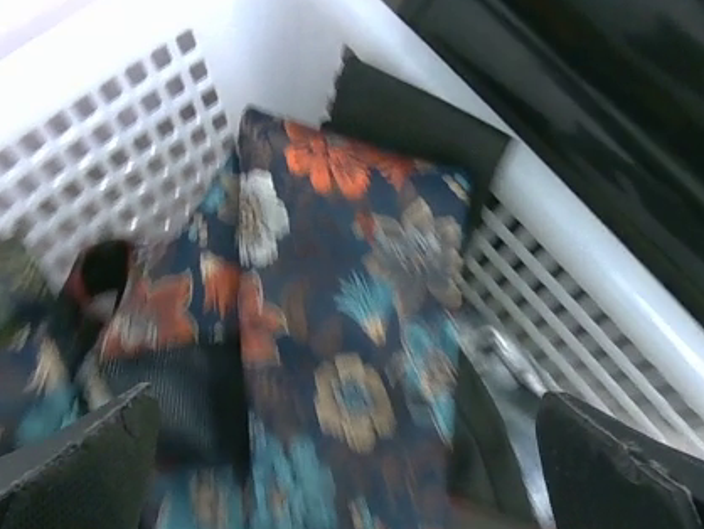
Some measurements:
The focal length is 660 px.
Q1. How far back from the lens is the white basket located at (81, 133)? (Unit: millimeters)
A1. 230 mm

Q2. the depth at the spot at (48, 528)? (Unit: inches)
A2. 3.6 in

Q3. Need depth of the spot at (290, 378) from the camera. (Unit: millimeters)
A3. 199 mm

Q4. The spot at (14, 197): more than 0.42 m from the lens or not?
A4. no

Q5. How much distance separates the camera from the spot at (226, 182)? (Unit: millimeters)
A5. 235 mm

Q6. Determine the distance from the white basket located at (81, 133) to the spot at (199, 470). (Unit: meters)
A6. 0.120 m

